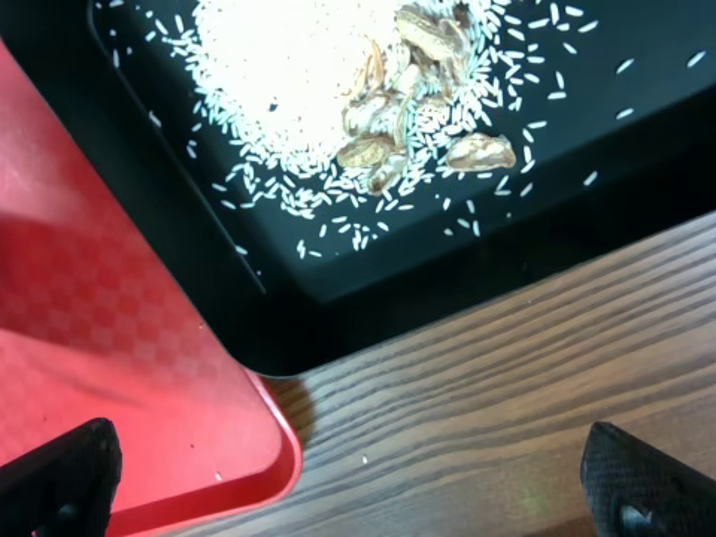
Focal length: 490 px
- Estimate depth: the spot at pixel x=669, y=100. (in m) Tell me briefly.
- The camera is 0.186 metres from the spot at pixel x=669, y=100.
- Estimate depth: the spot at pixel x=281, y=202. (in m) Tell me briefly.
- The camera is 0.220 metres from the spot at pixel x=281, y=202.
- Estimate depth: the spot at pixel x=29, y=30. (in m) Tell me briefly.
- The camera is 0.170 metres from the spot at pixel x=29, y=30.
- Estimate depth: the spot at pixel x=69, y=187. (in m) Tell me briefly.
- The camera is 0.228 metres from the spot at pixel x=69, y=187.
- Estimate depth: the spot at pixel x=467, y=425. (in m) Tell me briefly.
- The camera is 0.266 metres from the spot at pixel x=467, y=425.
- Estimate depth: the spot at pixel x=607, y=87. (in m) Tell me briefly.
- The camera is 0.186 metres from the spot at pixel x=607, y=87.
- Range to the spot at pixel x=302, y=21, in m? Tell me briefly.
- The camera is 0.184 metres from the spot at pixel x=302, y=21.
